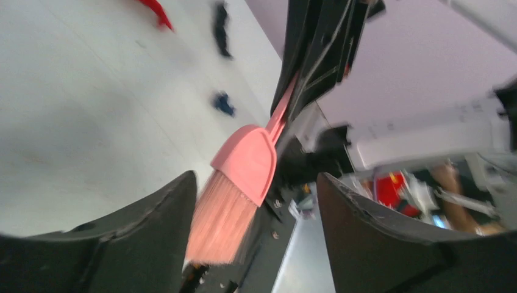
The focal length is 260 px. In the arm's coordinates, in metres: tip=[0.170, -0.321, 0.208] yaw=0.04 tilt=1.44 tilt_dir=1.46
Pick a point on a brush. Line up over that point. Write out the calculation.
Brush: pixel (242, 164)
Spot straight below the gripper: (219, 192)
Error right in the picture ≈ 0.013 m
Error up in the picture ≈ 0.022 m
Picture right, in the arm's axes = (cos(yaw), sin(yaw)) = (cos(0.04), sin(0.04)) = (0.999, 0.040)
Picture up, in the arm's axes = (-sin(yaw), cos(yaw)) = (-0.040, 0.999)
Move = error right × picture right + error up × picture up = 0.013 × (0.999, 0.040) + 0.022 × (-0.040, 0.999) = (0.012, 0.022) m
Target = tip + move = (0.170, -0.321) + (0.012, 0.022) = (0.182, -0.299) m
Distance to move = √(0.012² + 0.022²) = 0.025 m
Lined up before moving (within 0.02 m)? 0.025 ≥ 0.02, so no
